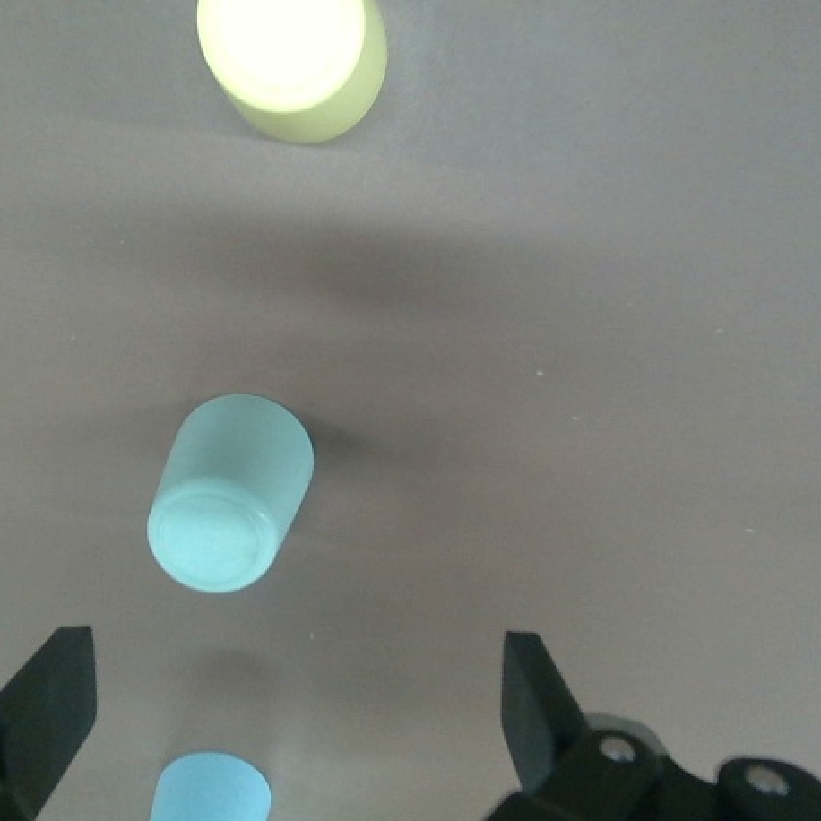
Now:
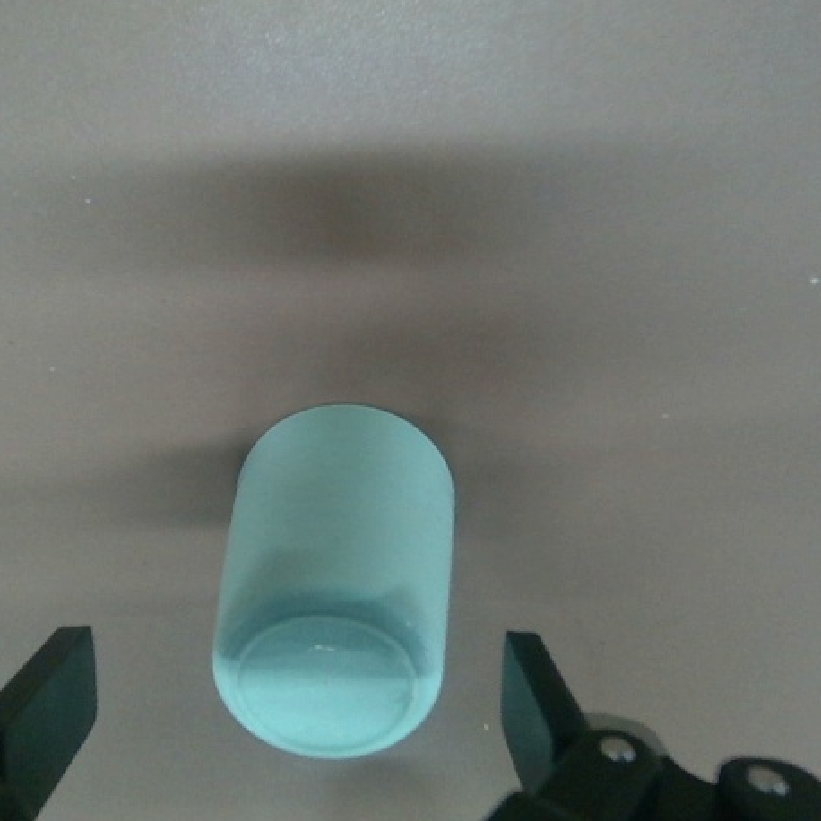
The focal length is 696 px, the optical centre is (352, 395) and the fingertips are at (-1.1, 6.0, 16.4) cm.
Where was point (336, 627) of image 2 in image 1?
[223, 505]
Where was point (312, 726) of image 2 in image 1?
[197, 565]
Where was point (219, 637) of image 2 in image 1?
[154, 497]
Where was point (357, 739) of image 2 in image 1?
[221, 579]
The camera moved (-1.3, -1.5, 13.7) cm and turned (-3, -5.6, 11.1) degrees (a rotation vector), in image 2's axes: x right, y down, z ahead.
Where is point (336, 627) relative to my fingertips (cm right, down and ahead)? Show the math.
In image 1: (223, 505)
Lens distortion: small
Without the rotation = (223, 505) rotated by (3, 5.6, -11.1) degrees = (312, 483)
Shift in y = 483 − 627 = -144 px
Pixels from centre = 483 − 395 = 88 px
Depth = (focal length × move down − pixels from centre × move ahead) ÷ shift = (696 × (-1.5) − 88 × 13.7) ÷ (-144) = (-1044 − 1205.6) ÷ (-144) = -2249.6 ÷ (-144) = 15.6 cm
Right of the camera = (x − centre x) × depth ÷ focal length = (336 − 352) × 15.6 ÷ 696 = -0.4 cm
Down from the camera = (y − centre y) × depth ÷ focal length = (627 − 395) × 15.6 ÷ 696 = 5.2 cm
From the fingertips = (right, down, depth) − fingertips = (-0.4, 5.2, 15.6) − (-1.1, 6.0, 16.4) = (0.7, -0.8, -0.8) cm
Between the fingers? yes
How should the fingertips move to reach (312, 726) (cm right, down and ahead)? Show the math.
In image 1: (197, 565)
Lens distortion: small
Without the rotation = (197, 565) rotated by (3, 5.6, -11.1) degrees = (299, 544)
Shift in y = 544 − 726 = -182 px
Pixels from centre = 544 − 395 = 149 px
Depth = (focal length × move down − pixels from centre × move ahead) ÷ shift = (696 × (-1.5) − 149 × 13.7) ÷ (-182) = (-1044 − 2041.3) ÷ (-182) = -3085.3 ÷ (-182) = 17.0 cm
Right of the camera = (x − centre x) × depth ÷ focal length = (312 − 352) × 17.0 ÷ 696 = -1.0 cm
Down from the camera = (y − centre y) × depth ÷ focal length = (726 − 395) × 17.0 ÷ 696 = 8.1 cm
From the fingertips = (right, down, depth) − fingertips = (-1.0, 8.1, 17.0) − (-1.1, 6.0, 16.4) = (0.1, 2.1, 0.6) cm
Between the fingers? no
